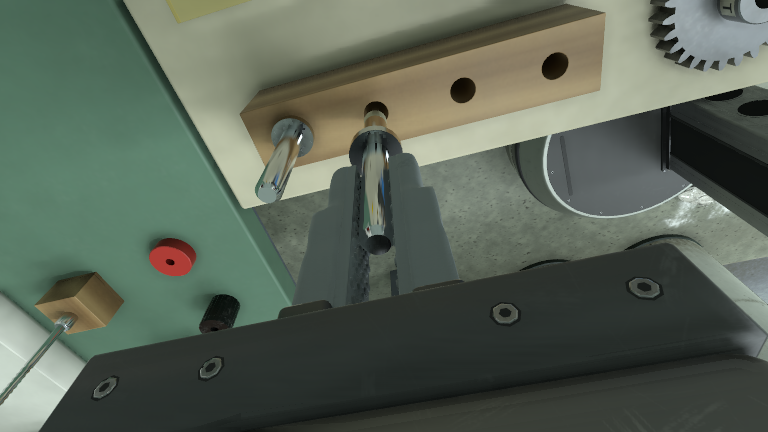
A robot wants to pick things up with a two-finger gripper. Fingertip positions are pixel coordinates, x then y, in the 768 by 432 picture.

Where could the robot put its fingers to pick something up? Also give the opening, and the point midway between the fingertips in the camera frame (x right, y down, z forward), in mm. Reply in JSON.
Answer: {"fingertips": [[143, 238], [206, 269]], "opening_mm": 56, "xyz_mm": [-180, 33, 322]}

